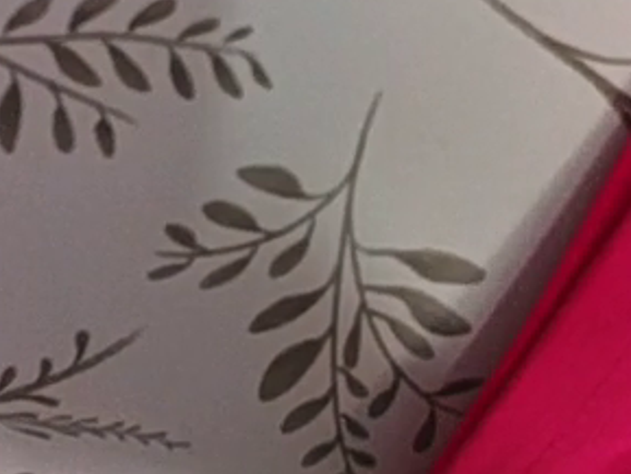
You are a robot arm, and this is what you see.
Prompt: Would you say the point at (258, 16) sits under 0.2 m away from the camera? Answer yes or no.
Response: Yes.

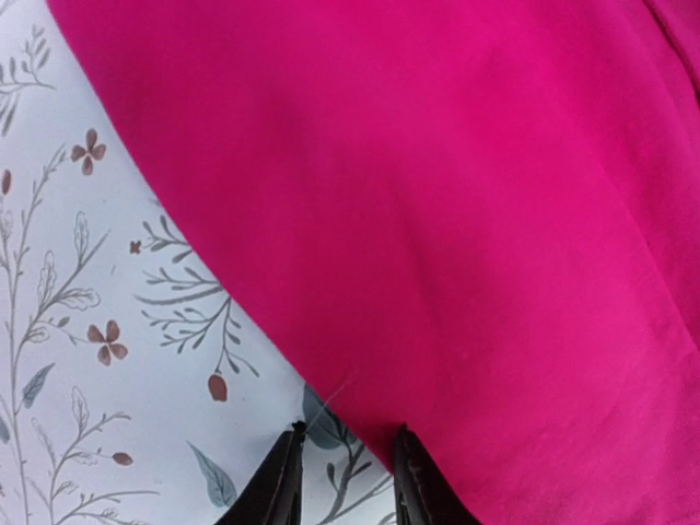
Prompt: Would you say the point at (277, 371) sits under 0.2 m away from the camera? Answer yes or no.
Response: Yes.

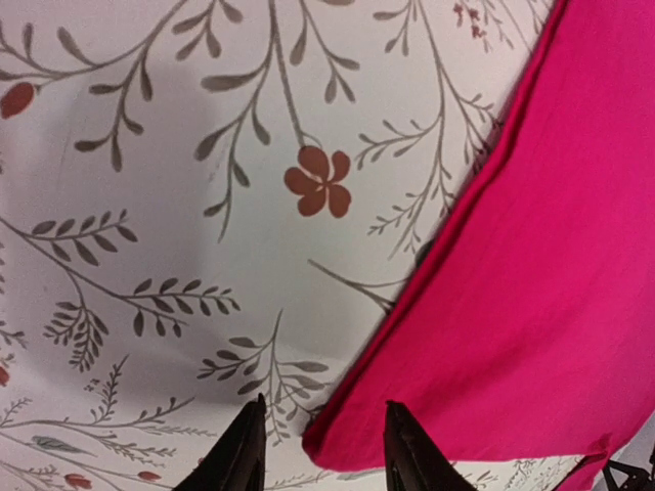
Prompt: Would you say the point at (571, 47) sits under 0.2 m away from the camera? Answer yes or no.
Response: Yes.

